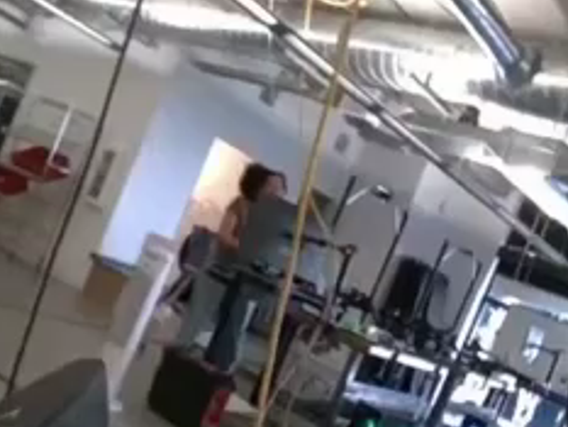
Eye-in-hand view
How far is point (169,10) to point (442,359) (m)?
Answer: 3.21 metres
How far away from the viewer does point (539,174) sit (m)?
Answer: 5.53 metres
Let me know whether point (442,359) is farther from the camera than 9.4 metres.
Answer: nope
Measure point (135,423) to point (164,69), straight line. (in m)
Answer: 2.98 metres
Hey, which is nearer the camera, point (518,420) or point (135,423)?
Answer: point (135,423)
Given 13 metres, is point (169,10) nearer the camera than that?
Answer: yep
